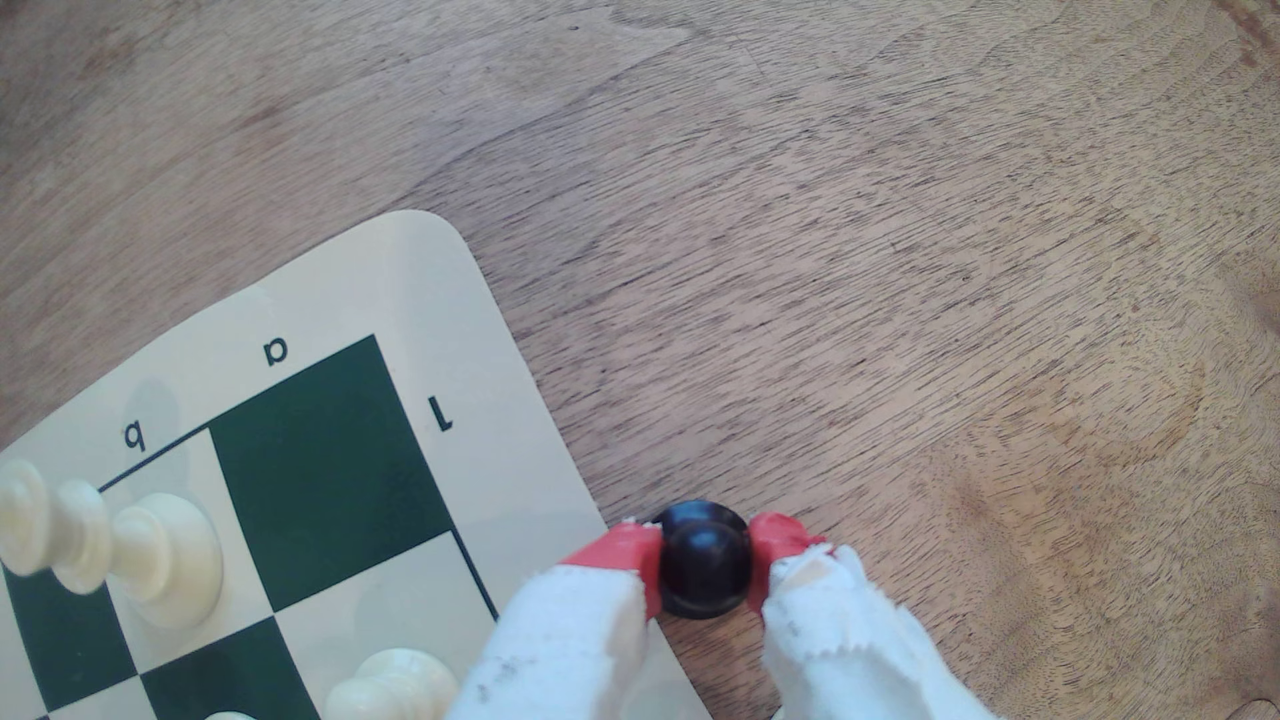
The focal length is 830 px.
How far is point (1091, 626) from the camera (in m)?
0.130
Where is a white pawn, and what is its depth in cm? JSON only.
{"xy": [153, 546], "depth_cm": 10.5}
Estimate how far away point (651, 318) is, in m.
0.142
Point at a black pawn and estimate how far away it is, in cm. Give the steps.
Pixel: (704, 573)
Opposite edges: (698, 500), (709, 618)
Apparent size = √((709 - 698)² + (618 - 500)²) = 119 px
True size ≈ 1.7 cm
Depth = focal length · true size / apparent size = 830 · 1.7 / 119 = 11.9 cm
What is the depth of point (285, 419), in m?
0.131
